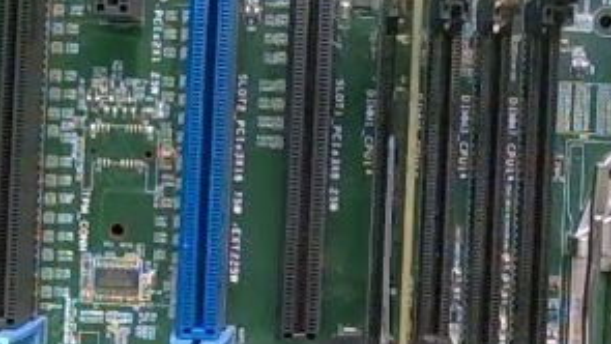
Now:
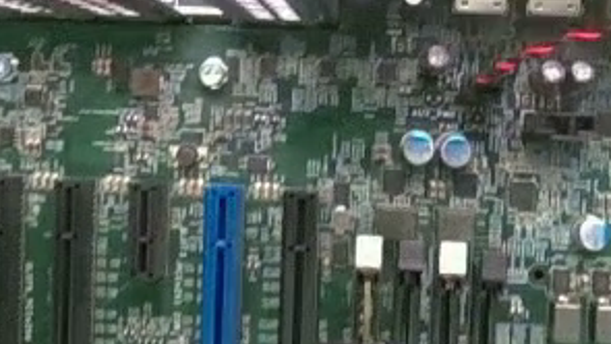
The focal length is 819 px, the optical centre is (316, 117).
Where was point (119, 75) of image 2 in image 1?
out of view
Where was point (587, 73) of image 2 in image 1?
out of view
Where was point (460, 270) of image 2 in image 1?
out of view
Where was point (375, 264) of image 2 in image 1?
out of view
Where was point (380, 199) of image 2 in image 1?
out of view
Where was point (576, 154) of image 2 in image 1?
out of view
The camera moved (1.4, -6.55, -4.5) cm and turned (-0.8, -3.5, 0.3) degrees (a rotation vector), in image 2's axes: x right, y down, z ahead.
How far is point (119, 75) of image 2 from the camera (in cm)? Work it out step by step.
Same point in image 1: out of view, so can't triangulate
Depth ≈ 22.3 cm
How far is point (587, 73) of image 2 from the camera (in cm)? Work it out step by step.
Same point in image 1: out of view, so can't triangulate
Depth ≈ 20.4 cm
